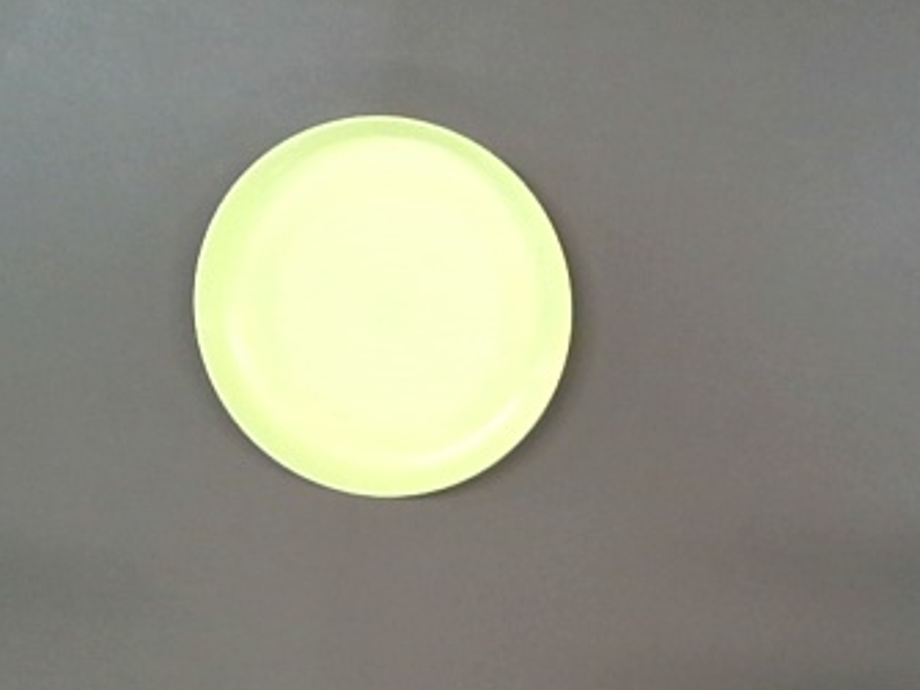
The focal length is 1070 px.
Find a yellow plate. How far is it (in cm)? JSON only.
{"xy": [385, 309], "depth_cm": 53.5}
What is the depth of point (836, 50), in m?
0.51
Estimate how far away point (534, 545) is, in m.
0.56
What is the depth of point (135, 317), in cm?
54.0
